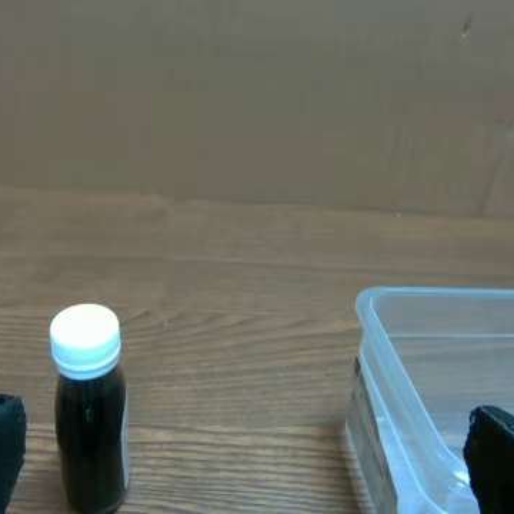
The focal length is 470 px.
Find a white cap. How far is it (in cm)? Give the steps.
Position in the image: (86, 340)
Edges: (85, 304), (85, 379)
Span in pixels = 379 - 304 = 75 px
Physical span ≈ 3.3 cm
Distance = focal length × physical span / span in pixels = 470 × 3.3 / 75 = 20.7 cm
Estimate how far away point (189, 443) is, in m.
0.287
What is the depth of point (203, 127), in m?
0.558
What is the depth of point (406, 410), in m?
0.197
